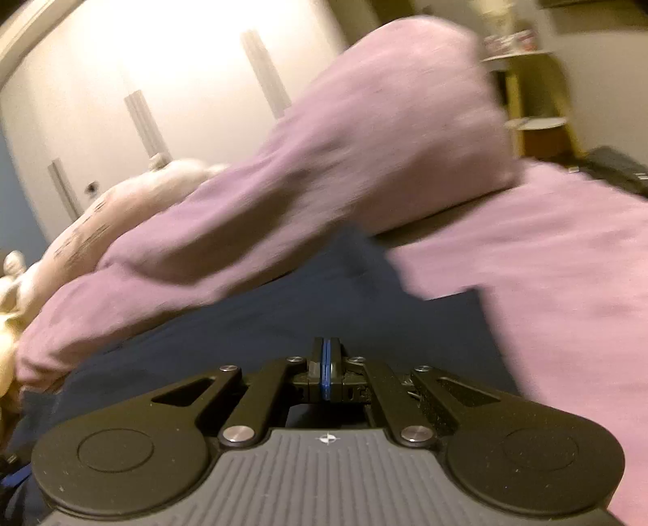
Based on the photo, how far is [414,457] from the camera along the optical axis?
4.9cm

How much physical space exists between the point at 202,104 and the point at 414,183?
5.690 ft

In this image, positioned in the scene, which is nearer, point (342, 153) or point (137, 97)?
point (342, 153)

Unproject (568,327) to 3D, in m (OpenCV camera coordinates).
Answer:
(0.143, 0.031, 0.135)

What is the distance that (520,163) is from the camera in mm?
339

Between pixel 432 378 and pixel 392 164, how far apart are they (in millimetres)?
226

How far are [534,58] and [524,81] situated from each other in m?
0.235

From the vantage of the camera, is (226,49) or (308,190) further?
(226,49)

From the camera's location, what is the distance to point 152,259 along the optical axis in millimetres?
331

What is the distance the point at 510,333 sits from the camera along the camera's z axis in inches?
6.14

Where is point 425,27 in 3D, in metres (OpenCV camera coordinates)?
(0.131, -0.329, 0.285)

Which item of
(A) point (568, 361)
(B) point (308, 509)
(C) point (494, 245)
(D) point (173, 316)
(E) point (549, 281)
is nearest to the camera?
(B) point (308, 509)

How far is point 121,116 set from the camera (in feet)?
4.540

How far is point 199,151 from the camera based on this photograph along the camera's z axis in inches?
63.38

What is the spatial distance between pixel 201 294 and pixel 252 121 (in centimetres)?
161.1

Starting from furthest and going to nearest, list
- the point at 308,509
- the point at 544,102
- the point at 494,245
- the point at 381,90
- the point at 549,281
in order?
the point at 544,102 > the point at 381,90 > the point at 494,245 > the point at 549,281 > the point at 308,509

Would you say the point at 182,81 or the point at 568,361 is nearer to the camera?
the point at 568,361

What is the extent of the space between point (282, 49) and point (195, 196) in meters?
1.595

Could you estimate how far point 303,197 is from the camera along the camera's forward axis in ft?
0.914

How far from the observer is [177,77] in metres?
1.368

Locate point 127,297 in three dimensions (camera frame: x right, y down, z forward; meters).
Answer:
(-0.262, 0.030, 0.336)

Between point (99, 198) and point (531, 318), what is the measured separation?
2.156 feet

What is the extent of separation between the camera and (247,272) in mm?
301
